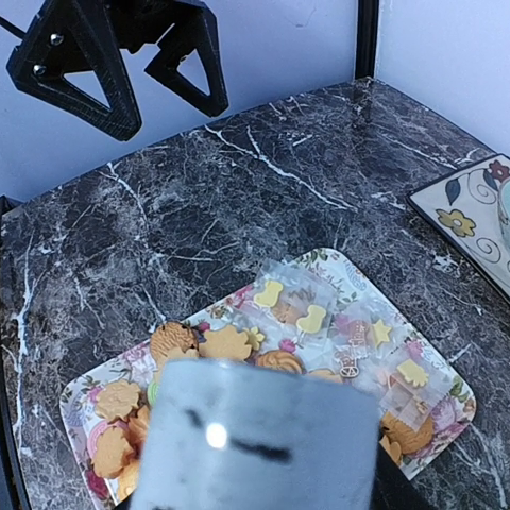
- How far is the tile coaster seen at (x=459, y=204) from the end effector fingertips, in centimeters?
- 38.7 centimeters
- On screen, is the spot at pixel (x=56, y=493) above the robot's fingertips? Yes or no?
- no
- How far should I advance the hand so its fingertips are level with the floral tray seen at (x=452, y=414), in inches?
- 4.3 inches
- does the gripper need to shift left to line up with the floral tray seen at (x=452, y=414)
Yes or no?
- no
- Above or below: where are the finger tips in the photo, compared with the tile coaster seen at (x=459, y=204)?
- below
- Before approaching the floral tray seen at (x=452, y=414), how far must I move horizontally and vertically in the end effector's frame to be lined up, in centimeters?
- right: 14.3 centimeters, then down: 13.6 centimeters
